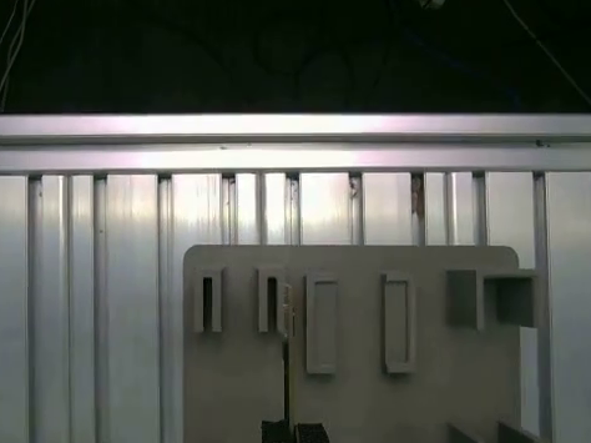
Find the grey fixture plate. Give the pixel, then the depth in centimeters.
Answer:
(360, 397), 29.5 centimeters

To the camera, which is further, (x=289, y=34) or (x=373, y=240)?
(x=289, y=34)

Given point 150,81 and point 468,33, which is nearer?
point 150,81

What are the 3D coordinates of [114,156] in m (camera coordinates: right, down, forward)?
(-0.112, -0.040, 0.302)

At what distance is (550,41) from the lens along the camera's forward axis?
1.260 m

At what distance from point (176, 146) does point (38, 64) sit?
3.352ft

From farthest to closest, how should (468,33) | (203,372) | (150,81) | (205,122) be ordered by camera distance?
1. (468,33)
2. (150,81)
3. (205,122)
4. (203,372)

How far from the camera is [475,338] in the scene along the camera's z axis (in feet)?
1.008

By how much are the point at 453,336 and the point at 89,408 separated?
0.744 feet

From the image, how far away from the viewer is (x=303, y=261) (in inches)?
11.78

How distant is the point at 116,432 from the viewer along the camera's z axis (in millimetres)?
285

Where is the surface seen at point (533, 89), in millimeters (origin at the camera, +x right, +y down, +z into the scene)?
(567, -315, 1243)

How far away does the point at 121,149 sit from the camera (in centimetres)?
30.3

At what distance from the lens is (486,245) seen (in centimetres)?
32.0

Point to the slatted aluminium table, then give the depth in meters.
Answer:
(11, 323), 0.284 meters

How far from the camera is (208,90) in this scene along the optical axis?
3.796 feet

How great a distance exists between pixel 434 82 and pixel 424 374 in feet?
3.408

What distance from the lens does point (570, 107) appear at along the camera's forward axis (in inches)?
49.18

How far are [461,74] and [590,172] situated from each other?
96.9 centimetres

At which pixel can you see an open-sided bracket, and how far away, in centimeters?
(498,296), 31.0 centimeters
